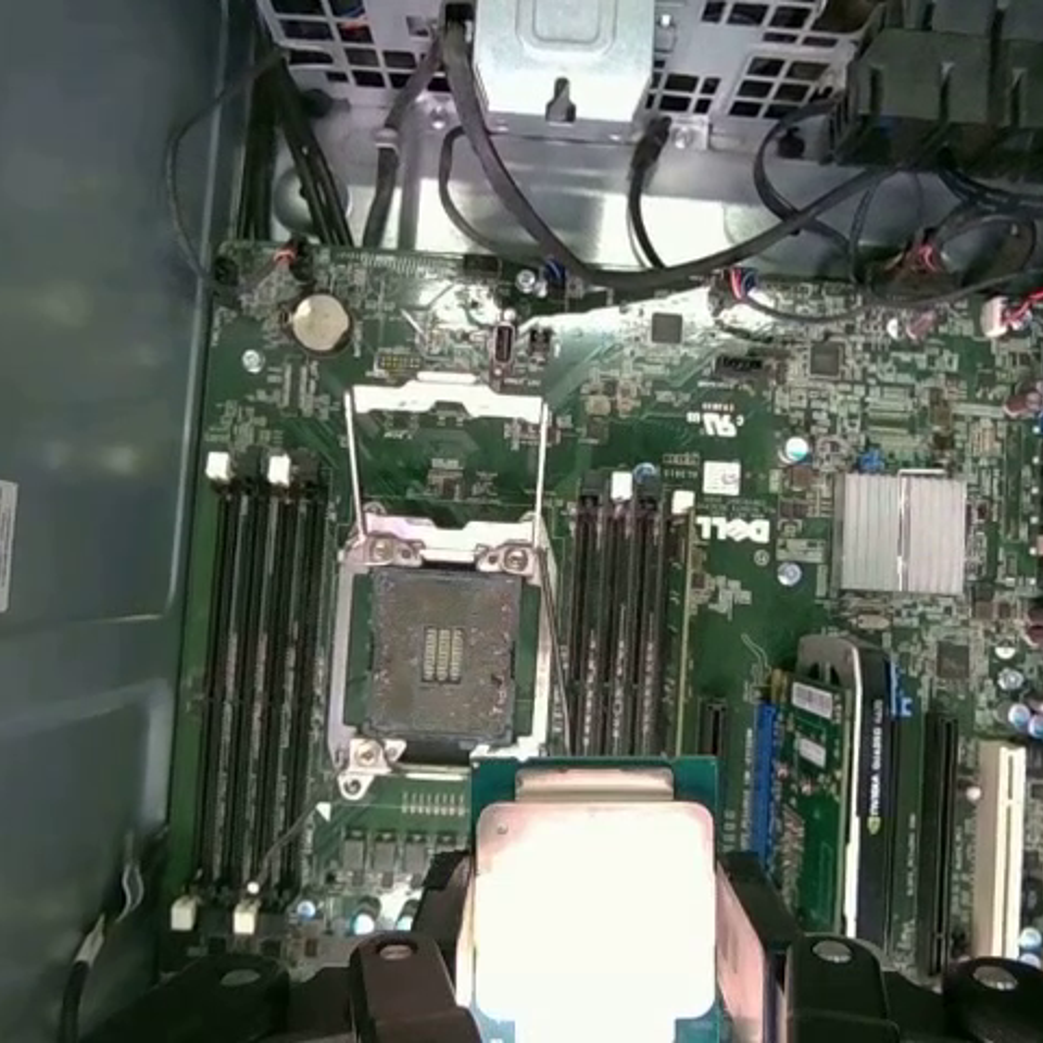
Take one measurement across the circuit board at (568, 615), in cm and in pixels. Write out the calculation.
True size ≈ 29.8 cm
Edge pixels: (188, 602), (1026, 631)
Size in pixels = √((1026 − 188)² + (631 − 602)²) = 839 px
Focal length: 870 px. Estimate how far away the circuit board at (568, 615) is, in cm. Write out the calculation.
Depth = focal length × true size / size in pixels = 870 × 29.8 / 839 = 30.9 cm
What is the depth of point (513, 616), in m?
0.301
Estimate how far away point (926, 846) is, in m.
0.301
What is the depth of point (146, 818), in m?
0.290
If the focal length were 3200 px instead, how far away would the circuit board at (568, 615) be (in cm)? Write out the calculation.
Depth = focal length × true size / size in pixels = 3200 × 29.8 / 839 = 113.7 cm
